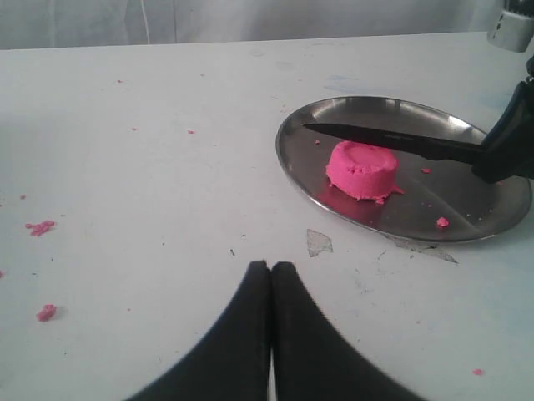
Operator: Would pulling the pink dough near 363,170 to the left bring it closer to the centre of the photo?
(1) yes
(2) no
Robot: (1) yes
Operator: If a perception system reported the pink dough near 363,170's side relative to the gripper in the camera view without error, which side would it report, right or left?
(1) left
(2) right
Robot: (2) right
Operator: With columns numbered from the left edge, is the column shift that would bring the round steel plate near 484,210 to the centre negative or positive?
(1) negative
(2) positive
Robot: (1) negative
